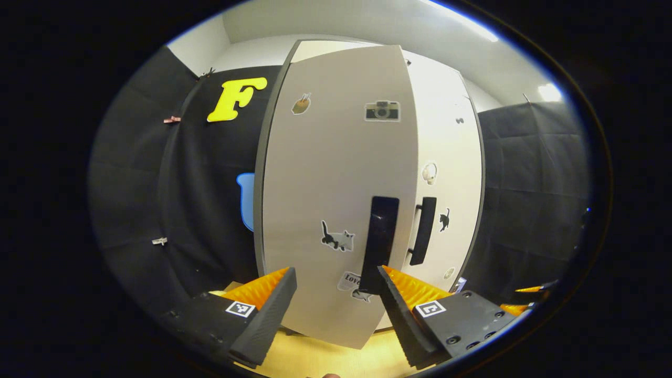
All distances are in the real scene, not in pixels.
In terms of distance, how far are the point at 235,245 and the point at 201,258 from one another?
26.7cm

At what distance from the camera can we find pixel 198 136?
0.59m

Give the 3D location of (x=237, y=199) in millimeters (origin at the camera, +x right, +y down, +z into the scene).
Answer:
(-435, 45, 648)

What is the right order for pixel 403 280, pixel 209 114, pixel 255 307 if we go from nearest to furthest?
pixel 255 307
pixel 403 280
pixel 209 114

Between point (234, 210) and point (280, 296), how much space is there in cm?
68.8

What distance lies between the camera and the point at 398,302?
0.251 ft

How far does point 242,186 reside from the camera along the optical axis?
2.074ft

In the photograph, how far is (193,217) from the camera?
1.961 ft

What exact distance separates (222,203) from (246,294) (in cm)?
71.2

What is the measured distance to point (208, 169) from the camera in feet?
2.01

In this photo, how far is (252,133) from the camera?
25.51 inches

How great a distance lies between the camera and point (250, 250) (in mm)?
669

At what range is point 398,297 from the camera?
0.271 feet

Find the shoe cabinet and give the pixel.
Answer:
(315,48)

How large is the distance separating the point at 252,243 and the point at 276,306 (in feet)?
2.32

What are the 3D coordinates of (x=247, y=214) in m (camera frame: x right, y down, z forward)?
(-0.383, 0.120, 0.650)

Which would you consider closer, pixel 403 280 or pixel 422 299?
pixel 422 299

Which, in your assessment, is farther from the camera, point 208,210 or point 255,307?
point 208,210
